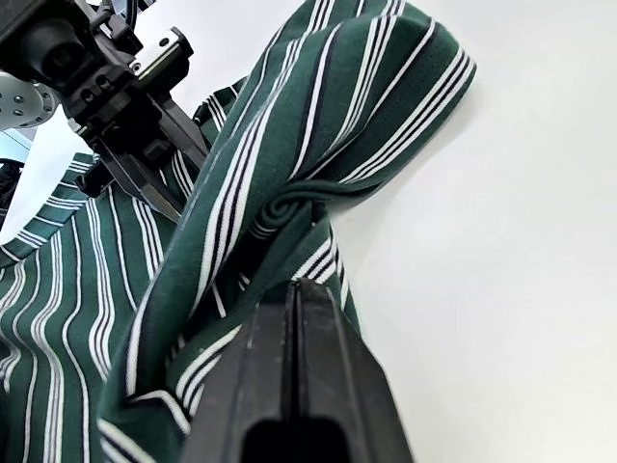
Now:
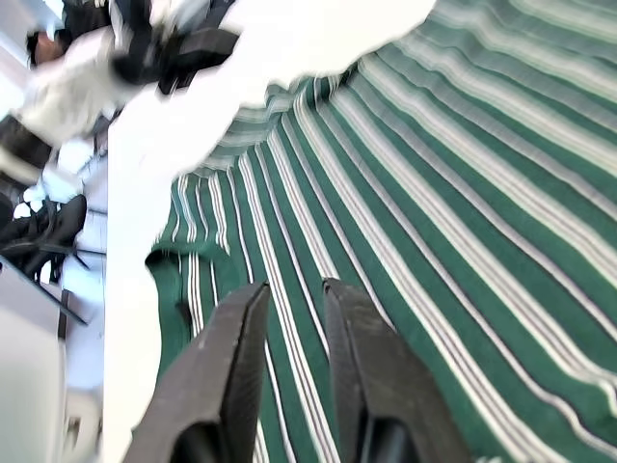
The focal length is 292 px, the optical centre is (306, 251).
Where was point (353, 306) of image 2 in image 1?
on the gripper
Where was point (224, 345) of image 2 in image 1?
on the gripper
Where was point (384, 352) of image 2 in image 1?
on the gripper
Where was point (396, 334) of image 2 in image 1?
on the gripper
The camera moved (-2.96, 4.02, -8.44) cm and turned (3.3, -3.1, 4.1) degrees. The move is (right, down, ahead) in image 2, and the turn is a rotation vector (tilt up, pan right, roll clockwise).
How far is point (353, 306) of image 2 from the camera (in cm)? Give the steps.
In image 1: it moves with the camera, so can't triangulate
Depth by eye ≈ 7.8 cm
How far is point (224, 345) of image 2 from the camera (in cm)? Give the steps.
In image 1: it moves with the camera, so can't triangulate
Depth by eye ≈ 6.6 cm
